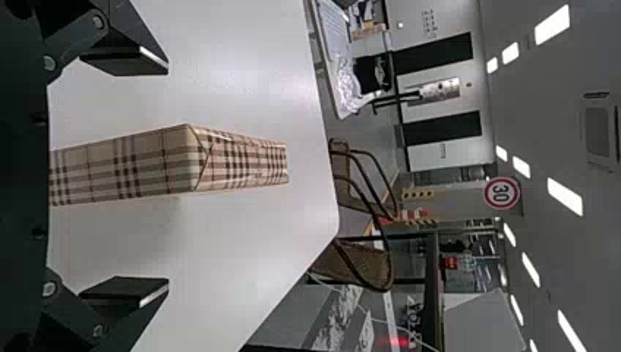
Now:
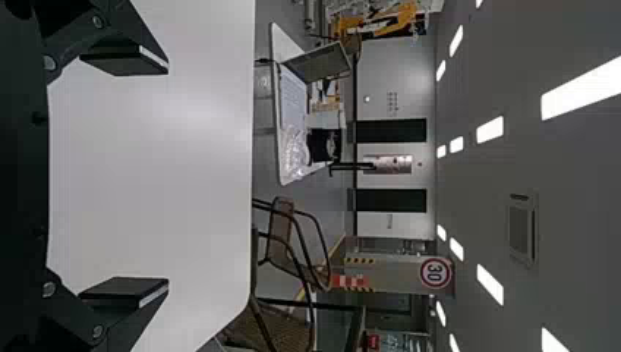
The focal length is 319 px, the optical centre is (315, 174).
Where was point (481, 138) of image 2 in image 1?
[540, 38]
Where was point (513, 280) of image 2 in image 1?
[593, 189]
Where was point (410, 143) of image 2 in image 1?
[455, 63]
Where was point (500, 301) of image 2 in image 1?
[579, 212]
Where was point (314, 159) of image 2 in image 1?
[364, 89]
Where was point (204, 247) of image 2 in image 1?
[293, 173]
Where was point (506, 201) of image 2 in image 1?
[578, 103]
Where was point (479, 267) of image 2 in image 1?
[550, 181]
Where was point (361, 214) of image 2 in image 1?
[411, 149]
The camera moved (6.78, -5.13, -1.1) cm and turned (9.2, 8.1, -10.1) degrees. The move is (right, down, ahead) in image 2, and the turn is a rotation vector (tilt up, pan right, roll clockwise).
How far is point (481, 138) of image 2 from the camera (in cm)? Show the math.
In image 1: (540, 38)
Lens distortion: small
Without the rotation = (540, 38) rotated by (-9.2, -8.1, 10.1) degrees = (484, 135)
Parallax in x = 484 - 481 = 3 px, too small to triangulate
Depth by eye ≈ 549.8 cm
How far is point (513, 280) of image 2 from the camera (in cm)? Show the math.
In image 1: (593, 189)
Lens distortion: small
Without the rotation = (593, 189) rotated by (-9.2, -8.1, 10.1) degrees = (519, 278)
Parallax in x = 519 - 513 = 6 px, too small to triangulate
Depth by eye ≈ 407.9 cm
